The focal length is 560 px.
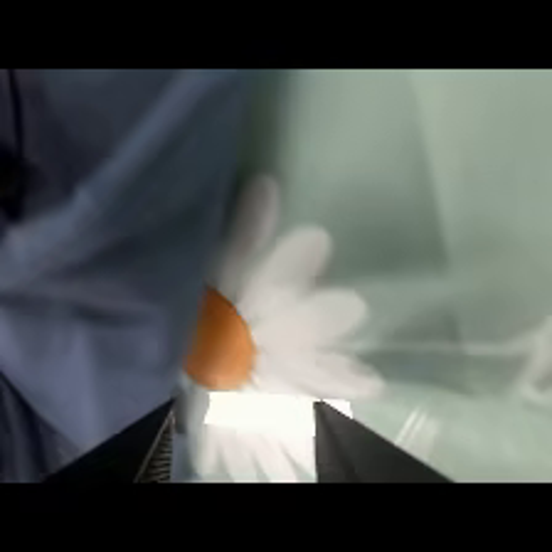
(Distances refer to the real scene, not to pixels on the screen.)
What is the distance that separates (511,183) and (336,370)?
76 mm

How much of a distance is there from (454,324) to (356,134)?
0.056 m

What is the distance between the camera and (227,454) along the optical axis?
0.227m

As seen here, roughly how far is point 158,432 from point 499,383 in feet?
0.310

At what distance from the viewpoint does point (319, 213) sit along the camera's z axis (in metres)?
0.158

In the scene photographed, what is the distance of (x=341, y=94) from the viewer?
0.141 m

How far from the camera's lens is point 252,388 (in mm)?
203

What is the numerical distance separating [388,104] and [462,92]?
17 millimetres

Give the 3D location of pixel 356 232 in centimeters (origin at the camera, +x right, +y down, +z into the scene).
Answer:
(3.2, -2.0, 15.4)

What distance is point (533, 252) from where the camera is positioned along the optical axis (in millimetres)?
131

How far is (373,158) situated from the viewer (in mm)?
143

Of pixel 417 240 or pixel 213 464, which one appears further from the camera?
pixel 213 464

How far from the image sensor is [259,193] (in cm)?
16.7

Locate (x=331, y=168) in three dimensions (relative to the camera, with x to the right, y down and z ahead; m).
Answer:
(0.024, -0.037, 0.151)

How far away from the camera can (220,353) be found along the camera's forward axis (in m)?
0.199

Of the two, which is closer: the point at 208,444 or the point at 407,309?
the point at 407,309

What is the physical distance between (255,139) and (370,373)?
7.7cm

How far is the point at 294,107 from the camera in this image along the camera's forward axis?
0.150 metres

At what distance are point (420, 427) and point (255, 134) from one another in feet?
0.325

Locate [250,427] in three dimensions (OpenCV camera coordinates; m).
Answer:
(0.004, 0.046, 0.213)
